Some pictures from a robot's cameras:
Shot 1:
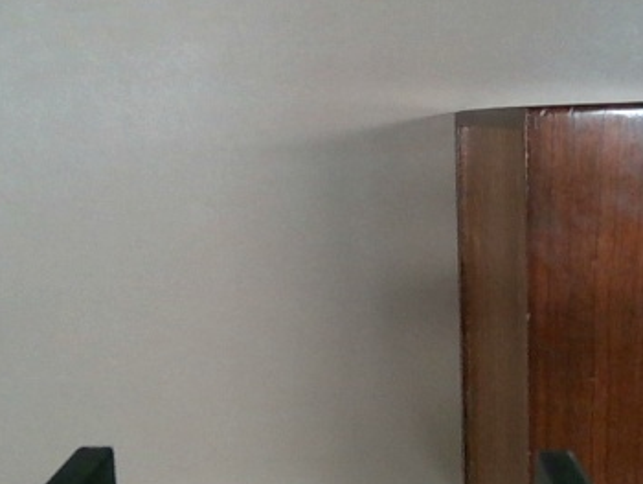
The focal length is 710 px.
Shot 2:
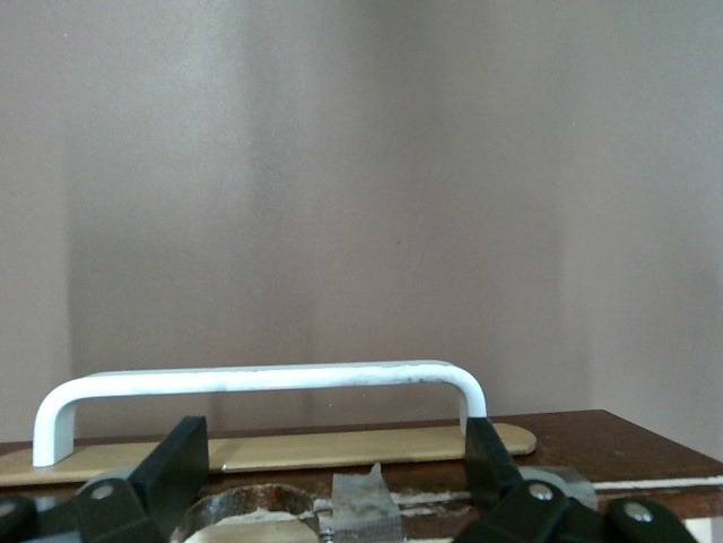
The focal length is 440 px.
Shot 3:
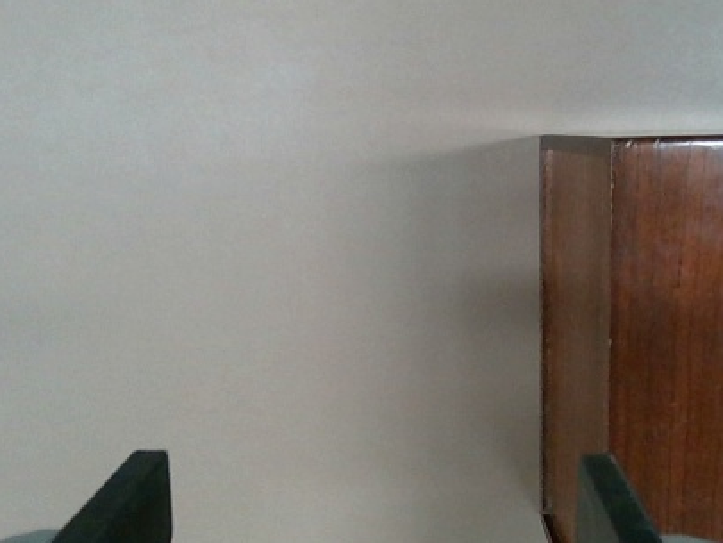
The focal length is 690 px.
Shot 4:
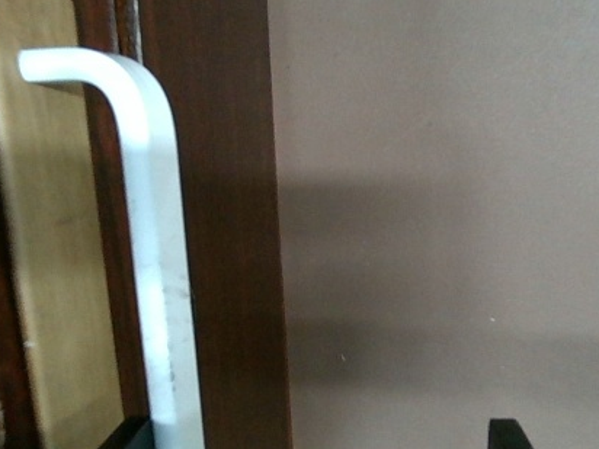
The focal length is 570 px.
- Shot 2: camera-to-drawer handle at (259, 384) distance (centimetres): 17
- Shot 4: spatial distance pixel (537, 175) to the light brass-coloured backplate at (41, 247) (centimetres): 20
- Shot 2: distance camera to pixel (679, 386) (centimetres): 35
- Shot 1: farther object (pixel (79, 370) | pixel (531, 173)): pixel (79, 370)
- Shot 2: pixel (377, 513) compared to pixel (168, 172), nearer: pixel (377, 513)
